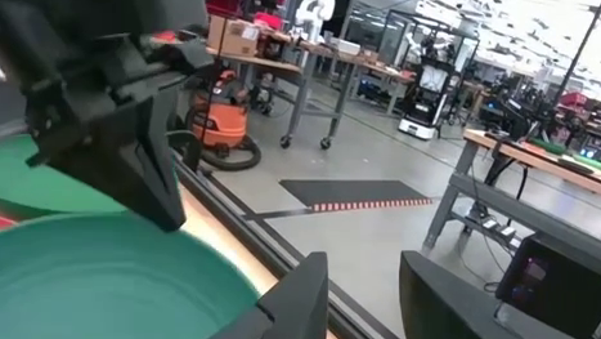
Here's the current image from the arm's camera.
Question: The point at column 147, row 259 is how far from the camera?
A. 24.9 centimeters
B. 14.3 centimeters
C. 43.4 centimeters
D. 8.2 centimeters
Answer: A

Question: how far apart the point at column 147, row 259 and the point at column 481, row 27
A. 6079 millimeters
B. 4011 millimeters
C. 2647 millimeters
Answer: A

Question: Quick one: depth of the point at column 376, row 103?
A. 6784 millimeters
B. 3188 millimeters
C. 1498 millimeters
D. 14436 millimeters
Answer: A

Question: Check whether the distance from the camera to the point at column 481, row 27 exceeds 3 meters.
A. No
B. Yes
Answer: B

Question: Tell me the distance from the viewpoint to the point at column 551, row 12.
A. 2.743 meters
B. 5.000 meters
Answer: B

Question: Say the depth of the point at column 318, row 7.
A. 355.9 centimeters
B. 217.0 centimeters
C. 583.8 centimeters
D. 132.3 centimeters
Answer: A

